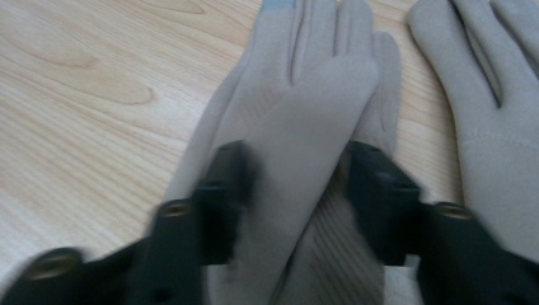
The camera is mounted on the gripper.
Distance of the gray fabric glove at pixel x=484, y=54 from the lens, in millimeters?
125

